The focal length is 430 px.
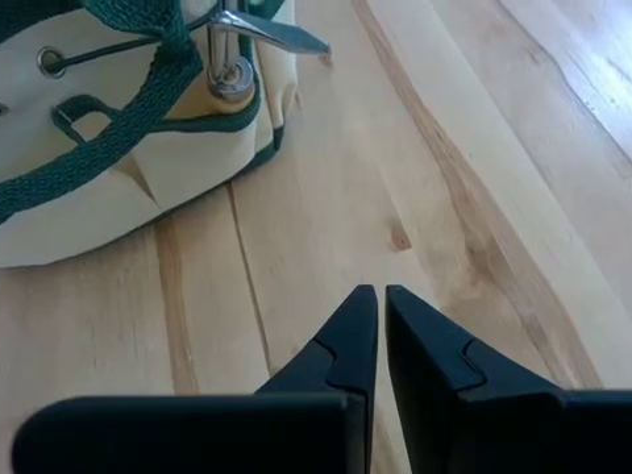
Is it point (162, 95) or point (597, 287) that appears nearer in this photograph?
point (162, 95)

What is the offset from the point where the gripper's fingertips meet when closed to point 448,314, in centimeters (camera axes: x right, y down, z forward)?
(4.7, 2.0, 10.0)

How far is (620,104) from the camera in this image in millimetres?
259

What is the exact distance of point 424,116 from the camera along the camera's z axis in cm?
26.7

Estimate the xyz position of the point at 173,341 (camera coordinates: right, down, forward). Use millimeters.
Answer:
(-69, 51, 213)

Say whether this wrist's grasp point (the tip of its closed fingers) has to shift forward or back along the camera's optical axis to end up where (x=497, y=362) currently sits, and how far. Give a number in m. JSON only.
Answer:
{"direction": "back", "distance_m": 0.042}

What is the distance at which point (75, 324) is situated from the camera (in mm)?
222

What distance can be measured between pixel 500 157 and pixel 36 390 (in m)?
0.27

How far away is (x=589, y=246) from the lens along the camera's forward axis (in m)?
0.22

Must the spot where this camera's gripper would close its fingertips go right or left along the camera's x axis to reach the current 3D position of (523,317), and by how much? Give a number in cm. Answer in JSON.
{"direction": "right", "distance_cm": 8.4}

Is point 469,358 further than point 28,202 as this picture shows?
No

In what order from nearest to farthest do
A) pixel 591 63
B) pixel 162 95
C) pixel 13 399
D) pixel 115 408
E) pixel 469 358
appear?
1. pixel 115 408
2. pixel 469 358
3. pixel 162 95
4. pixel 13 399
5. pixel 591 63

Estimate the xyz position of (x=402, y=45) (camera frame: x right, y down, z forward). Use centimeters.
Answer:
(6.1, -13.5, 29.8)

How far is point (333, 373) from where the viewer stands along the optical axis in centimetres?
6.4

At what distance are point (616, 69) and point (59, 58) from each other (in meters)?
0.32

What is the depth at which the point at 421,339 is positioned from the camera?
0.07 meters

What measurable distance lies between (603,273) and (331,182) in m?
0.15

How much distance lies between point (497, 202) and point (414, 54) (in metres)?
0.13

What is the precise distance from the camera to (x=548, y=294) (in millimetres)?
209

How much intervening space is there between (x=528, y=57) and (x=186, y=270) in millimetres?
262

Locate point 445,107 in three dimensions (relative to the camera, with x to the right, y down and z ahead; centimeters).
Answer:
(8.3, -8.3, 26.9)

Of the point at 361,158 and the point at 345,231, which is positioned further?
the point at 361,158

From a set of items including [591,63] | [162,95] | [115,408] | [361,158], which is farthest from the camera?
[591,63]

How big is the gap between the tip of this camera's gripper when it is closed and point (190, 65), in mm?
88

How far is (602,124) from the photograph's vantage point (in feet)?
0.83

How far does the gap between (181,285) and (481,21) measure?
10.79 inches

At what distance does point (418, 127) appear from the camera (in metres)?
0.26
